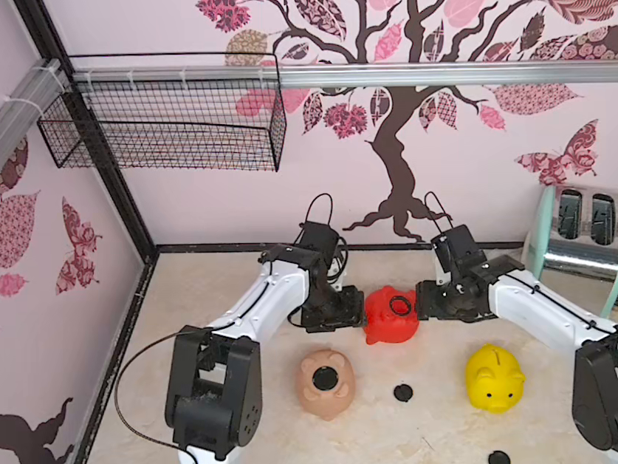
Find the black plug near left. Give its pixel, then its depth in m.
(325, 377), 0.913 m
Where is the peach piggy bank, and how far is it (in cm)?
(326, 381), 90.8 cm
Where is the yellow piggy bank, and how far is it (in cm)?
(495, 383), 91.4 cm
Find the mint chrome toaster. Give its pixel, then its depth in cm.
(589, 228), 100.3 cm
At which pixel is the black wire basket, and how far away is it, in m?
(217, 126), 0.815 m
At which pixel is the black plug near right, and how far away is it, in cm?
(500, 462), 90.8 cm
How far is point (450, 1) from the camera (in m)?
0.872
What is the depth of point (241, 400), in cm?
58.1
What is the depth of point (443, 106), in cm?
103.1
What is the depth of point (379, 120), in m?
1.048
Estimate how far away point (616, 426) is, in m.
0.584
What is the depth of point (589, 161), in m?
1.143
